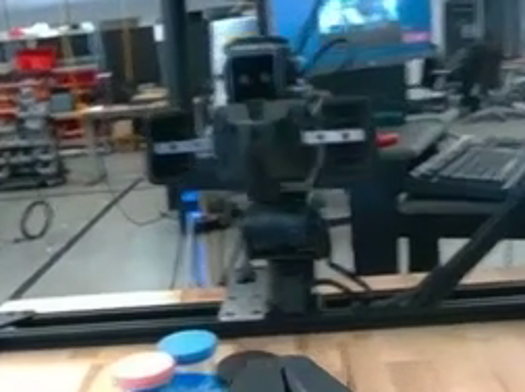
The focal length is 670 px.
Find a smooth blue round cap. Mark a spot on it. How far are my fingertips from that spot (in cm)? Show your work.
Where the fingertips would meet: pixel (282, 382), depth ≈ 11.0 cm
Smooth blue round cap: pixel (194, 343), depth ≈ 50.0 cm
Ahead = object depth - fingertip depth = 50.0 - 11.0 = 39.0 cm
Right of the fingertips ≈ -2.9 cm
Down from the fingertips ≈ 3.9 cm
Distance = √(ahead² + right² + down²) = √(39.0² + (-2.9)² + 3.9²) = 39.3 cm
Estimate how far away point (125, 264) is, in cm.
389.4
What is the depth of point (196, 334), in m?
0.515
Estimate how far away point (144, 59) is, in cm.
519.6
